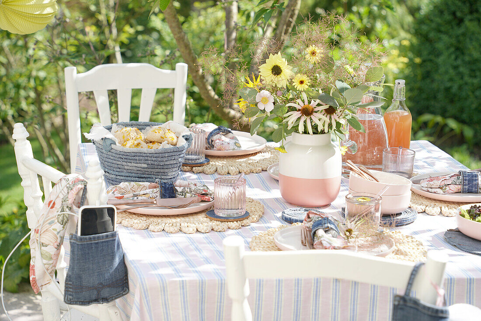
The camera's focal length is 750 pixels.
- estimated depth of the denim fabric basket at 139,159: 2.0 metres.
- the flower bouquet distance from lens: 1.9 metres.
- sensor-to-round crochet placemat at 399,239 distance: 1.7 metres.
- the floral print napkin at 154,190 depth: 1.9 metres.
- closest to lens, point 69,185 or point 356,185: Point 69,185.
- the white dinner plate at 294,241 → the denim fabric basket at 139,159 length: 0.5 metres.
